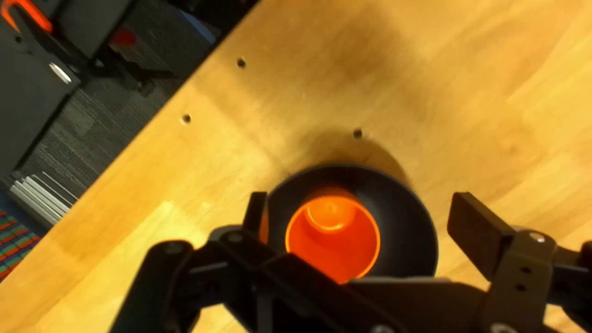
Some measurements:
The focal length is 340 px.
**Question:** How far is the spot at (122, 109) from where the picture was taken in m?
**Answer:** The camera is 1.171 m from the spot at (122, 109).

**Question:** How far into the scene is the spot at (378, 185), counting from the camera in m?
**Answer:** I'd say 0.307 m.

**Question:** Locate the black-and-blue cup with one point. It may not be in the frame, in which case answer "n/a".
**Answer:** n/a

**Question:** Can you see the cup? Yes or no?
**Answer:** yes

